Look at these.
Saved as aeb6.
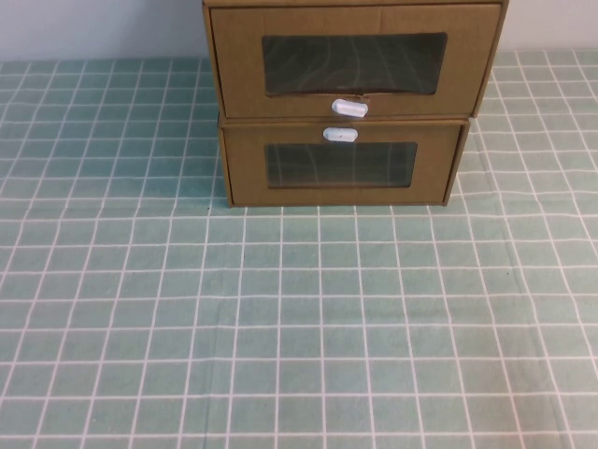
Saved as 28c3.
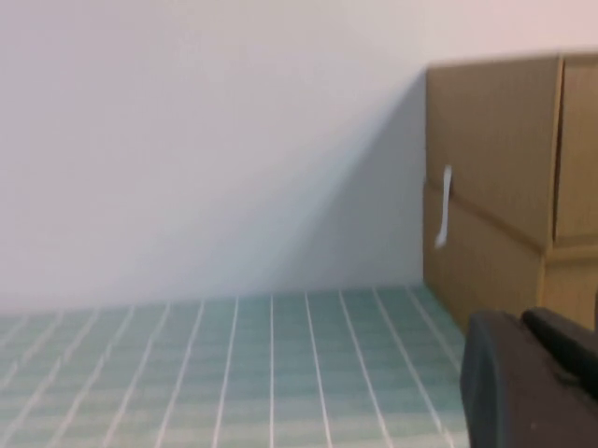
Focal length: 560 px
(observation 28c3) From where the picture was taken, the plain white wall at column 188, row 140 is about 705 mm away.
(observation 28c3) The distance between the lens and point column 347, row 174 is 736 mm.
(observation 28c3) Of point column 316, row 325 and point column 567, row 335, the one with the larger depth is point column 316, row 325.
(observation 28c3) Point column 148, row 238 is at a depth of 740 mm.
